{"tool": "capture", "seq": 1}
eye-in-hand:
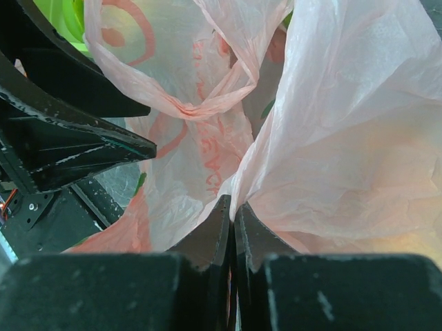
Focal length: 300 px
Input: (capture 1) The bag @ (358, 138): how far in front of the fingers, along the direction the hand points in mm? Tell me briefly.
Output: That'd be 70 mm.
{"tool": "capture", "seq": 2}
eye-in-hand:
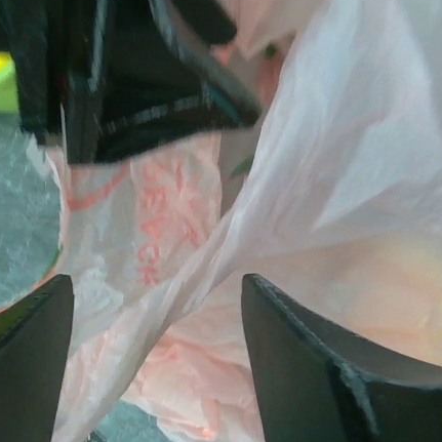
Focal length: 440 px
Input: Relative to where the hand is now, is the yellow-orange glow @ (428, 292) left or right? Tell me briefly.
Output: Right, as far as I can tell.
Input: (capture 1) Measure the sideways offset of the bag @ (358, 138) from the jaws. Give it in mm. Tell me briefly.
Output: About 90 mm to the right, I think.
